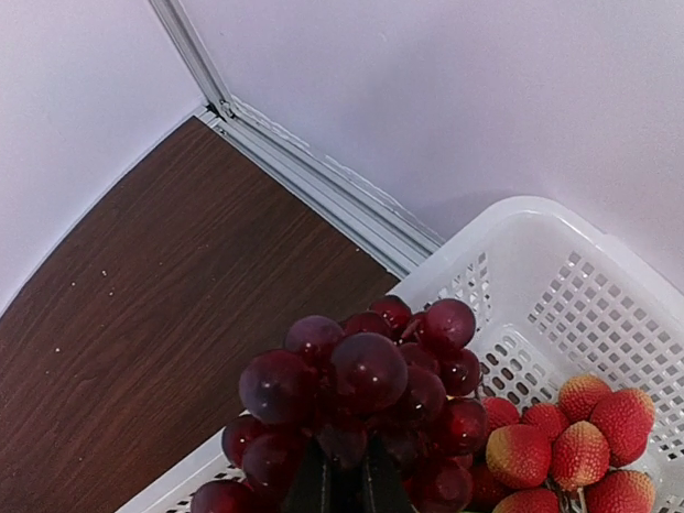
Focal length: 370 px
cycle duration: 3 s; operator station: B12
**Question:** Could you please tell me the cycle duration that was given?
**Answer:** The cycle duration given is 3 s.

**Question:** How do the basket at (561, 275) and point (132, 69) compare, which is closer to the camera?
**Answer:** The basket at (561, 275)

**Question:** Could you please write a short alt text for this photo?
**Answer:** A bunch of dark red grapes held above a white plastic basket with red and yellow fruit inside.

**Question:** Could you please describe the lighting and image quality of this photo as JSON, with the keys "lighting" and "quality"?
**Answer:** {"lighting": "bright on the pale walls and basket, darker around the gripper", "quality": "slightly grainy but clear enough to make out the objects"}

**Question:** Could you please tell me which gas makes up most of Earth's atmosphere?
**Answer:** Nitrogen

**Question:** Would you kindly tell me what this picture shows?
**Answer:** A dark gripper appears to hold a bunch of shiny dark red grapes near a white perforated basket containing bumpy red and yellow fruits, with a dark wood-look surface and pale walls behind.

